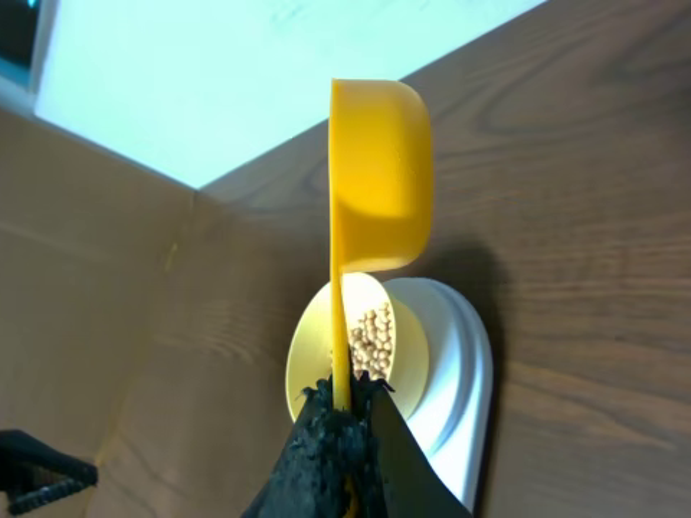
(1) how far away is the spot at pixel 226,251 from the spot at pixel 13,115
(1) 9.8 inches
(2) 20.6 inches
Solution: (2) 20.6 inches
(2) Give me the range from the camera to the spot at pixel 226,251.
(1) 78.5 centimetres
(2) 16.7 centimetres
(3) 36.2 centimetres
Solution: (1) 78.5 centimetres
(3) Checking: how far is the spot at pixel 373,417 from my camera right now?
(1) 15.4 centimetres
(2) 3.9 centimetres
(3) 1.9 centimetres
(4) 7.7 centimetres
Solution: (4) 7.7 centimetres
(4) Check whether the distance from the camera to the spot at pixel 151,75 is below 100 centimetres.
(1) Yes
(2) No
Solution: (1) Yes
